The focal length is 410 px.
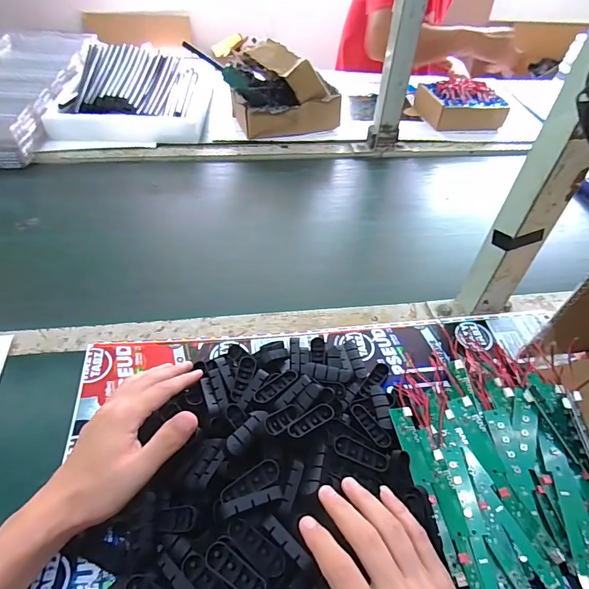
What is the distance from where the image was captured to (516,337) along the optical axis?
1.621ft

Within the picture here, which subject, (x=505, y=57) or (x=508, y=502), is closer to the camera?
(x=508, y=502)

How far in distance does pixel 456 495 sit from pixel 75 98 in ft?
3.047

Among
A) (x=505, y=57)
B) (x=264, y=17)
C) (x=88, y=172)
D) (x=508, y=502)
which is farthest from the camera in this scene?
(x=264, y=17)

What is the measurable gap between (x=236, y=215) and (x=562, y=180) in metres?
0.585

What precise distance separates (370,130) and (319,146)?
110 mm

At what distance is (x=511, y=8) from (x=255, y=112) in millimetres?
1993

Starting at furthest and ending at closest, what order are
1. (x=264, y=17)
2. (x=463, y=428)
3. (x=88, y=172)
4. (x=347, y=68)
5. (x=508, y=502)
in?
(x=264, y=17), (x=347, y=68), (x=88, y=172), (x=463, y=428), (x=508, y=502)

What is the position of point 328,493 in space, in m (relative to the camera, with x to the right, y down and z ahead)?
(0.026, 0.154, 0.317)

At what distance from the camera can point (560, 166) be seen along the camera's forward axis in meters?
0.369

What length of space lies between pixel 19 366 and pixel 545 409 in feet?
1.753

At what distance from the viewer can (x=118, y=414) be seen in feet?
1.107

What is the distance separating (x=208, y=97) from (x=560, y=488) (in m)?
0.993

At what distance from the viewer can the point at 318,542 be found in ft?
0.920

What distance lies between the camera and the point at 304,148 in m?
0.833

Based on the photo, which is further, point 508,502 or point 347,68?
point 347,68

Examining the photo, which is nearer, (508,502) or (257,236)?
(508,502)

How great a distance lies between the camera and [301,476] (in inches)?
13.27

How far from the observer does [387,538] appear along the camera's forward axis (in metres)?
0.284

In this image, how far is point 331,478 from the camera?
337 millimetres

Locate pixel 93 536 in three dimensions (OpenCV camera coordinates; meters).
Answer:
(-0.162, 0.195, 0.330)

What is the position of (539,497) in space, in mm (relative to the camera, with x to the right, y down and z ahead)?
(205, 170, 343)

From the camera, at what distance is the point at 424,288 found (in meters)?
0.778
